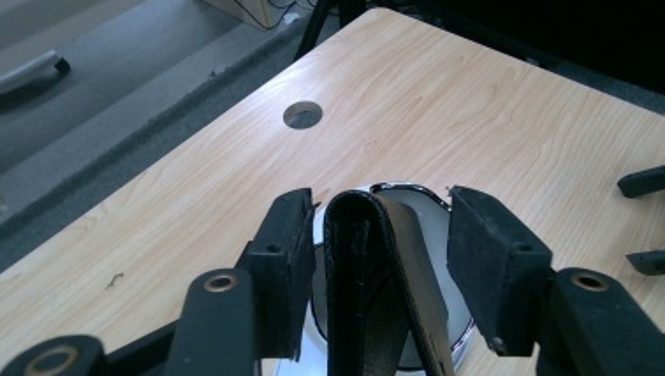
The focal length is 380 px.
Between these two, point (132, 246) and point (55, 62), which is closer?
point (132, 246)

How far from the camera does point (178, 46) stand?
5.242ft

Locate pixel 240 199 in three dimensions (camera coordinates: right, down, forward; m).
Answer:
(-0.098, 0.012, 0.411)

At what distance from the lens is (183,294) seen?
35.5 cm

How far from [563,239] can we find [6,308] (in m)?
0.53

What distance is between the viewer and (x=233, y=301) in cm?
6.3

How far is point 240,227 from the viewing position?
1.281ft

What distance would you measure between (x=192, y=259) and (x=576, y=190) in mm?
387

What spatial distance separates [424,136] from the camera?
43.6 cm

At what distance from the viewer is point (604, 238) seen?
34.3 centimetres

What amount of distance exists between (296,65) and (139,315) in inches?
14.27

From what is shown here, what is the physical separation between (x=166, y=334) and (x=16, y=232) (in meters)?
1.41

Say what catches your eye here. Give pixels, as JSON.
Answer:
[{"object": "wallet", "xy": [366, 276]}, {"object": "white stand", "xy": [426, 224]}]

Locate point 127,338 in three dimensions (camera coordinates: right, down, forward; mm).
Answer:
(-180, 133, 336)

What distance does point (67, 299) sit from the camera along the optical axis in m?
0.36

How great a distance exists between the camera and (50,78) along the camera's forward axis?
1.55 metres

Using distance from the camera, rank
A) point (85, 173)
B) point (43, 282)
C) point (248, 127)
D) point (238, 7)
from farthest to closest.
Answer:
point (238, 7), point (85, 173), point (248, 127), point (43, 282)
